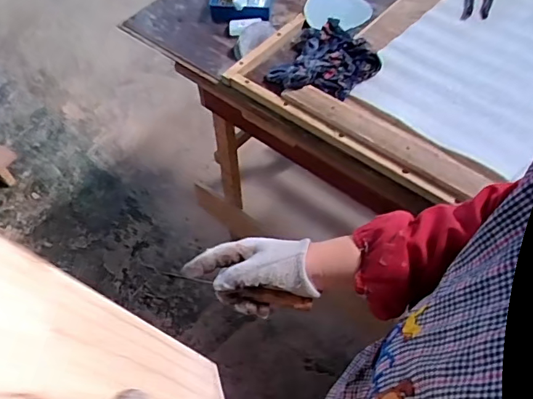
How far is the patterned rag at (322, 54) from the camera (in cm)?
97.5
